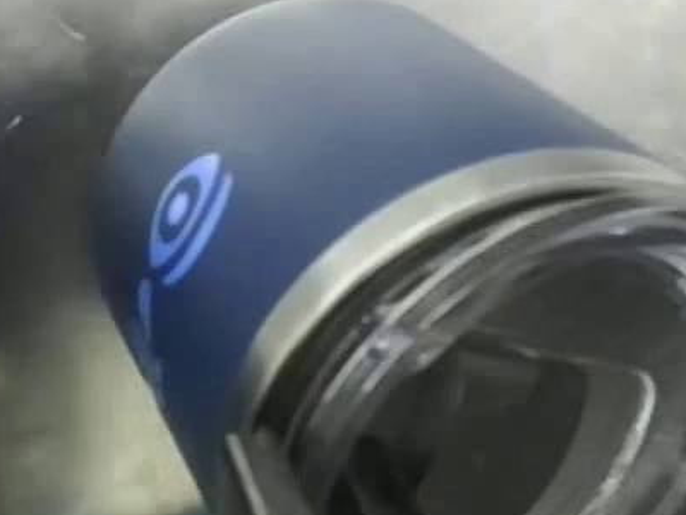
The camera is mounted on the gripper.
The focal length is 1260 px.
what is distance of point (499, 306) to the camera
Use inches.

6.9

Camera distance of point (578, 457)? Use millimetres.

198

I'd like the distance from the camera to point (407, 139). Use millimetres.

183

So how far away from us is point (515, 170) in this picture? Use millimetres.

172

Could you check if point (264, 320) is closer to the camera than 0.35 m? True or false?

true

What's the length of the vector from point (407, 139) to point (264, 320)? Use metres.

0.034

